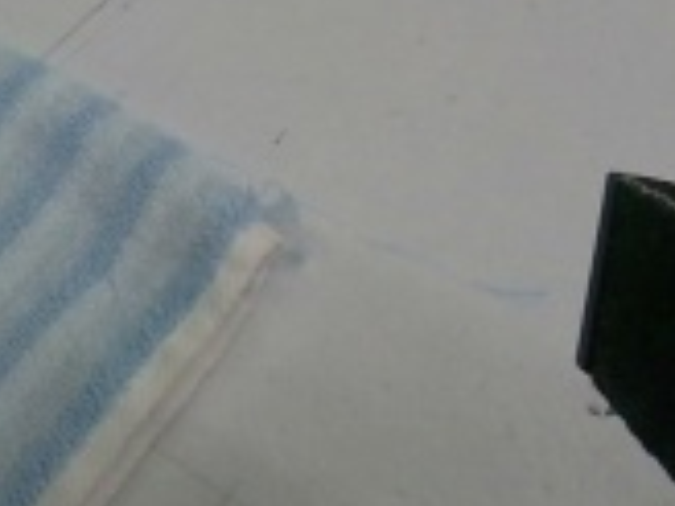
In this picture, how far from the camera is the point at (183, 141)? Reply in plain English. Close to 19.3 centimeters.
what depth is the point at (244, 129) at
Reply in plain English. Estimated at 19.7 centimeters.
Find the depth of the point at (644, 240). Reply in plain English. Estimated at 10.1 centimeters.
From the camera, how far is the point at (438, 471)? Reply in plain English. Maybe 16.2 centimeters.
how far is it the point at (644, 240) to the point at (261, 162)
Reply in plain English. Roughly 10.5 centimeters.
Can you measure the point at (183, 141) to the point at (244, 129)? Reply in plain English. It's about 1.4 centimeters.
